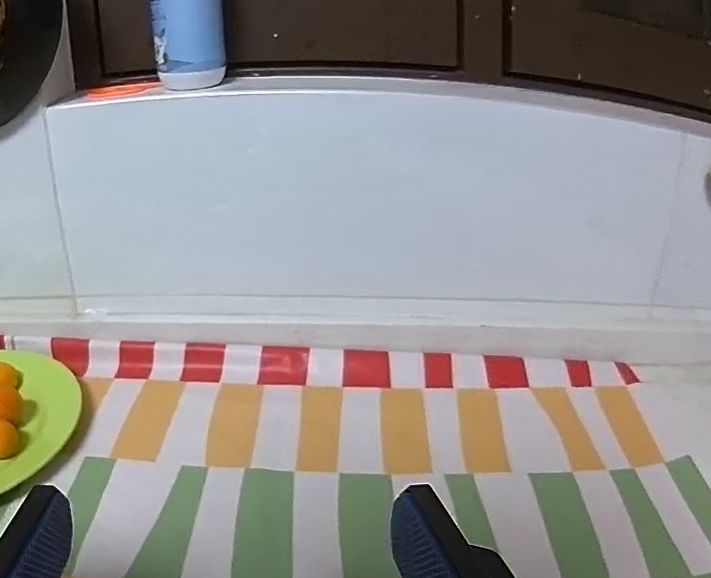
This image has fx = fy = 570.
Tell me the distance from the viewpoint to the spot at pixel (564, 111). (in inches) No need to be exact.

I'd estimate 18in.

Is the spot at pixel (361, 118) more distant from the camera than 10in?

Yes

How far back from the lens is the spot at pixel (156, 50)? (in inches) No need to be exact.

Close to 17in.

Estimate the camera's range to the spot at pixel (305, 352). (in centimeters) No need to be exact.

I'd say 52cm.

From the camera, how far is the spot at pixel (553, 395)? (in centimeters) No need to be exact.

Depth: 50cm.

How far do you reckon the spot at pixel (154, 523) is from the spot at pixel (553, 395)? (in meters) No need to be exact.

roughly 0.36m

